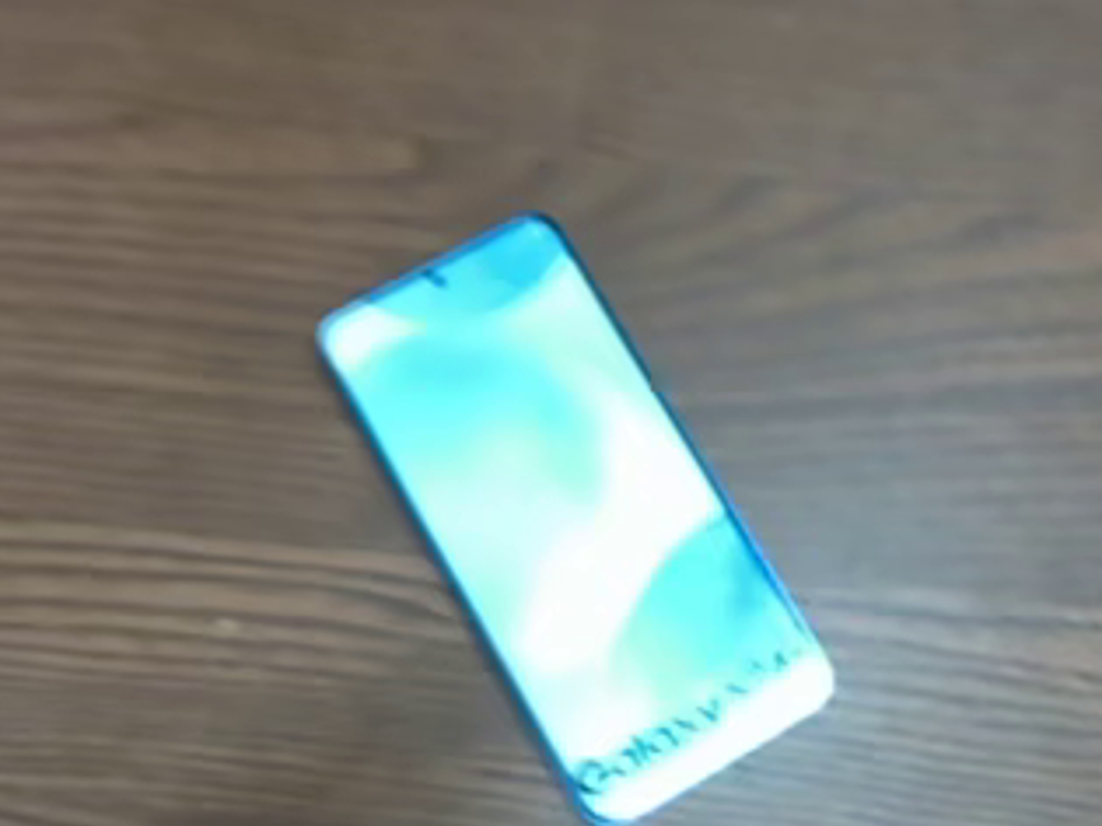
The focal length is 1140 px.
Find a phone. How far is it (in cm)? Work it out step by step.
Location: (662, 659)
Edges: (436, 259), (720, 765)
Apparent size = sqrt((720 - 436)**2 + (765 - 259)**2) = 580 px
Real size ~ 15.7 cm
Distance from the camera = focal length * real size / apparent size = 1140 * 15.7 / 580 = 30.9 cm
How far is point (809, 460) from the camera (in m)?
0.321
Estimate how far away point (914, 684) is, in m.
0.312
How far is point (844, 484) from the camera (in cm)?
32.0
